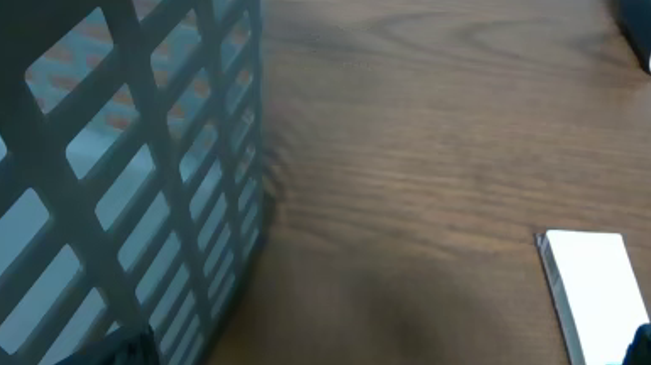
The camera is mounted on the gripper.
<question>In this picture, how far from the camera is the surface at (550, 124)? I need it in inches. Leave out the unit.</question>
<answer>16.9</answer>
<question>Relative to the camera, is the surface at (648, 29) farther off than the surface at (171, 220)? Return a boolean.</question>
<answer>true</answer>
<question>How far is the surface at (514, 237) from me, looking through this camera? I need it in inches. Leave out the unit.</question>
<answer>14.3</answer>
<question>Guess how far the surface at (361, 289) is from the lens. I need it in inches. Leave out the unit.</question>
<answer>13.4</answer>
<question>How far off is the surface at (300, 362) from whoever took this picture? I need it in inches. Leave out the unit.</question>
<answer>12.3</answer>
